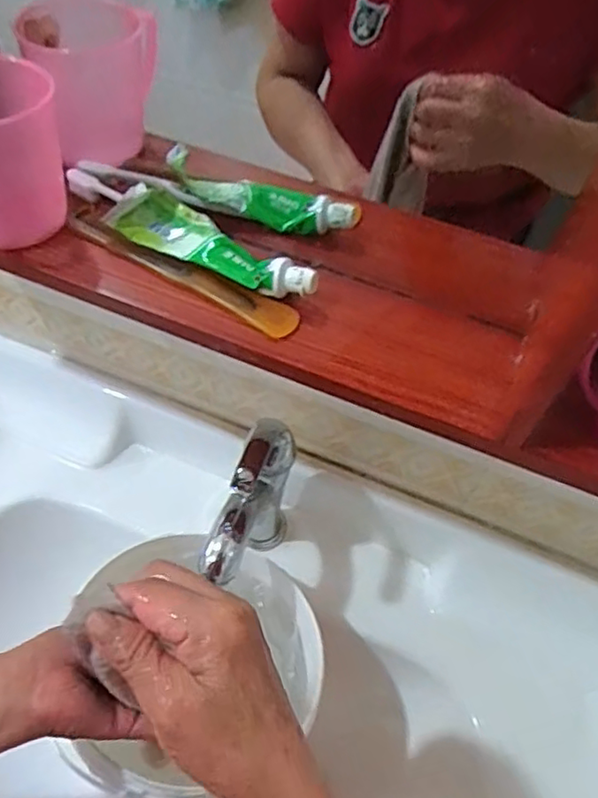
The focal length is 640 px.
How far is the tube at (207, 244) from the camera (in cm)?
44.4
